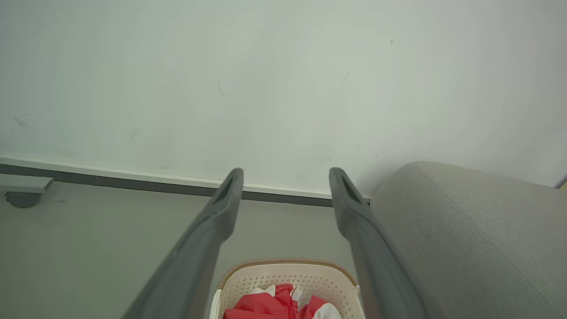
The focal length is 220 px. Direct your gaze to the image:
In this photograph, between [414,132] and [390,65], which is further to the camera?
[414,132]

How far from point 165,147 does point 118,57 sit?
231 millimetres

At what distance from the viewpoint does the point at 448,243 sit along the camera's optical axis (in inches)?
18.96

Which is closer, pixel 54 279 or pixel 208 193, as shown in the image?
pixel 54 279

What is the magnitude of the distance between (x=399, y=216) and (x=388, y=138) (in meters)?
0.259

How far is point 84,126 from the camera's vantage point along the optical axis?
20.17 inches

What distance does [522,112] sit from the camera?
2.455 feet

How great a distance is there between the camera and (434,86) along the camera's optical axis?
63.2 centimetres

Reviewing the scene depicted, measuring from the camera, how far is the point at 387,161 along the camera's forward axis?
775 mm

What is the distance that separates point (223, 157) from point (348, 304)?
1.618 ft

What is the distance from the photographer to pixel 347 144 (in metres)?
0.698

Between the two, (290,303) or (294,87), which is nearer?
(290,303)

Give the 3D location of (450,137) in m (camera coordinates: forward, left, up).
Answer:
(0.763, -0.599, 0.119)

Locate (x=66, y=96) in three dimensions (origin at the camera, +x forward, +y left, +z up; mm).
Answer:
(468, 497, 169)

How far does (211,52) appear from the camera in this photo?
1.574 feet

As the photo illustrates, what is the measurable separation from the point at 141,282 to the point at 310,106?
58.9 centimetres

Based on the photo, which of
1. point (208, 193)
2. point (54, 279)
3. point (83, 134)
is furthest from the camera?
point (208, 193)

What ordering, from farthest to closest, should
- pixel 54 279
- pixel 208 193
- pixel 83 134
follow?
pixel 208 193 > pixel 83 134 > pixel 54 279

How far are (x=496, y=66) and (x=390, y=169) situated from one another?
0.441 metres

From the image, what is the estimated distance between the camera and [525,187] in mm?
645

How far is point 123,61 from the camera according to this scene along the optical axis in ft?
1.495

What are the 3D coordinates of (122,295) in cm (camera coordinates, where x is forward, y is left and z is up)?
(43.3, 33.5, -26.1)

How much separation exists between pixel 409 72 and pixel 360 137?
0.220m
